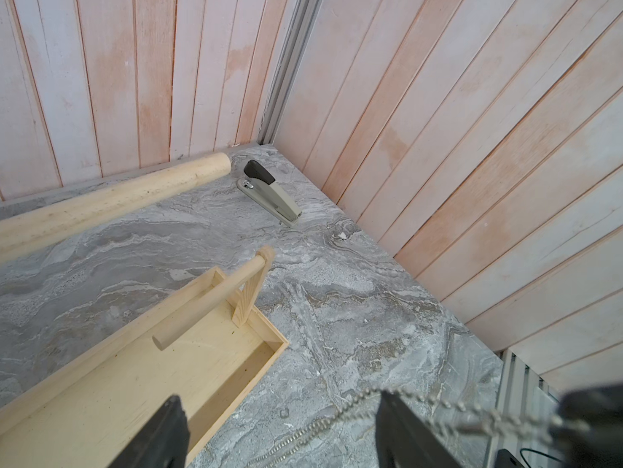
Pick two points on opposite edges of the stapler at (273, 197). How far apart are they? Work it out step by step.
True size ≈ 14.0 cm
Endpoints: (243, 171), (297, 217)
Size in the image = √((297 - 243)² + (217 - 171)²) = 71 px
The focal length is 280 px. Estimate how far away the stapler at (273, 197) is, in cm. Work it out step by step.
Distance = focal length × true size / size in the image = 280 × 14.0 / 71 = 55.2 cm
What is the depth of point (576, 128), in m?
0.425
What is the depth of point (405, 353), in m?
0.485
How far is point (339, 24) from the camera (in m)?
0.574
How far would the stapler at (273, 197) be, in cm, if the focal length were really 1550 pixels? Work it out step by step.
Distance = focal length × true size / size in the image = 1550 × 14.0 / 71 = 305.6 cm
